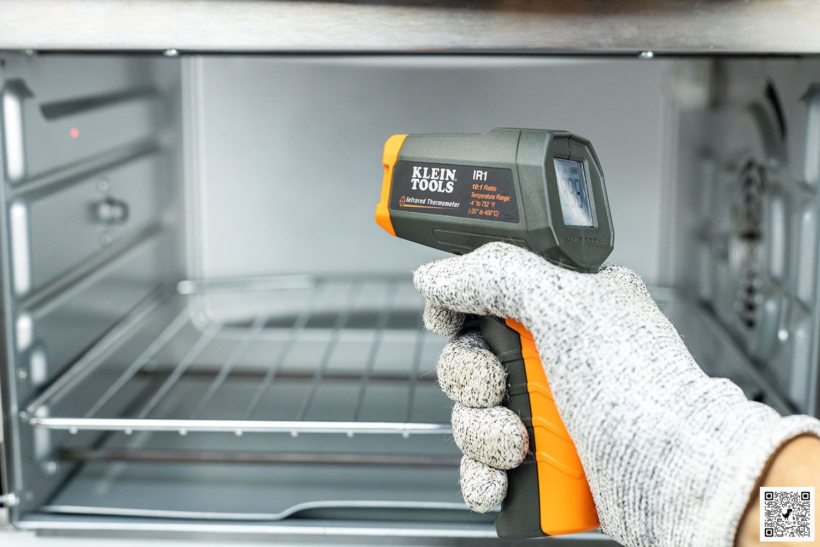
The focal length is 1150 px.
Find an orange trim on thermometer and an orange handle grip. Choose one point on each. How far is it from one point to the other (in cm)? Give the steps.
Orange trim on thermometer: at (554, 453), depth ≈ 47.9 cm
Orange handle grip: at (546, 447), depth ≈ 48.0 cm
Difference across the image ≈ 0.4 cm
Depth difference = 48.0 − 47.9 = 0.1 cm
Straight-line distance = √(difference across the image² + depth difference²) = √(0.4² + 0.1²) = 0.4 cm
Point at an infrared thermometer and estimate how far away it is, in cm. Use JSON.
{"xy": [536, 221], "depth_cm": 46.2}
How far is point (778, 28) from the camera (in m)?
0.504
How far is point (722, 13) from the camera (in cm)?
50.5
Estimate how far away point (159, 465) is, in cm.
65.0
